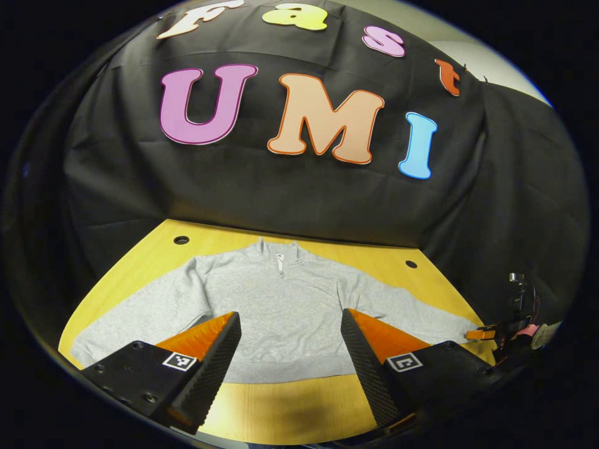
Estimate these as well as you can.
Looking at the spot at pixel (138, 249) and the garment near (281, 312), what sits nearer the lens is the garment near (281, 312).
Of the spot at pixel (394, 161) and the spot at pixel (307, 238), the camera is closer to the spot at pixel (394, 161).
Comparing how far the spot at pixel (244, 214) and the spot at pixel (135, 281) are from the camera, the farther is the spot at pixel (244, 214).
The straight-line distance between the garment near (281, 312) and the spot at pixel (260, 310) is 2 inches.
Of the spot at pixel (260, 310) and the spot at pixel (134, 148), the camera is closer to the spot at pixel (260, 310).
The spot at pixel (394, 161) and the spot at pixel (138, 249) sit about 35 inches from each other.
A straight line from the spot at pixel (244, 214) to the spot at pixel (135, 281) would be 17 inches long.
